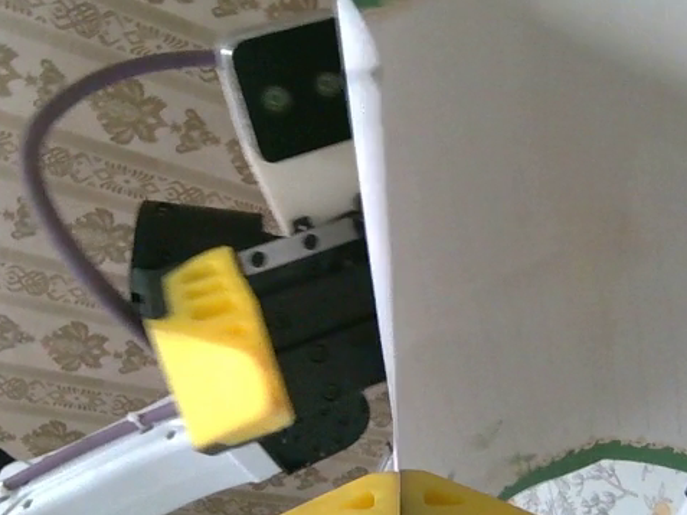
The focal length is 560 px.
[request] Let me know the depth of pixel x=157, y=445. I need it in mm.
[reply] The range from the camera to pixel x=157, y=445 is 315 mm.
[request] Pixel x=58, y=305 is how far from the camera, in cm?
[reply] The estimated depth of pixel x=58, y=305 from the camera is 65.5 cm.
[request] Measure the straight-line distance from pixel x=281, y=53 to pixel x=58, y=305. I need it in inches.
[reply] The distance separating pixel x=281, y=53 and pixel x=58, y=305 is roughly 22.6 in.
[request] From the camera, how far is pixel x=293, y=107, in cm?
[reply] Along the camera's viewing axis, pixel x=293, y=107 is 19.0 cm out.
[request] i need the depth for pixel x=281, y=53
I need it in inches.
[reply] From the viewpoint of this photo, pixel x=281, y=53 is 7.2 in away.
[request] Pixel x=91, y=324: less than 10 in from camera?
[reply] Nope.
